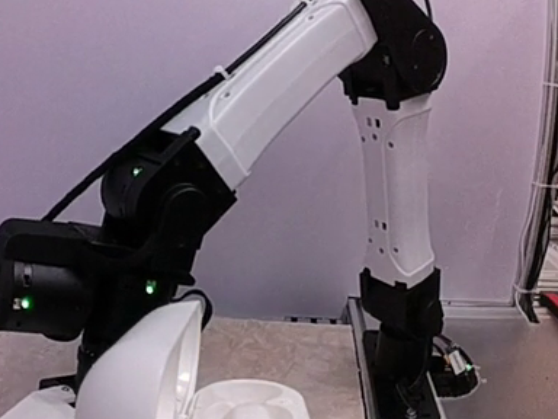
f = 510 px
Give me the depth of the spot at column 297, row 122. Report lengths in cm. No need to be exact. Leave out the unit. 74
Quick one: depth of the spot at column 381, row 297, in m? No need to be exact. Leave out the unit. 0.54
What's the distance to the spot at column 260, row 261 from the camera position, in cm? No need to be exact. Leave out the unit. 80
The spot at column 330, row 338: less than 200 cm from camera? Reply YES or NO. YES
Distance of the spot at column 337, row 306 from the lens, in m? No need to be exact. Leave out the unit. 0.82
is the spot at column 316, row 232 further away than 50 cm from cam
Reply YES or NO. YES
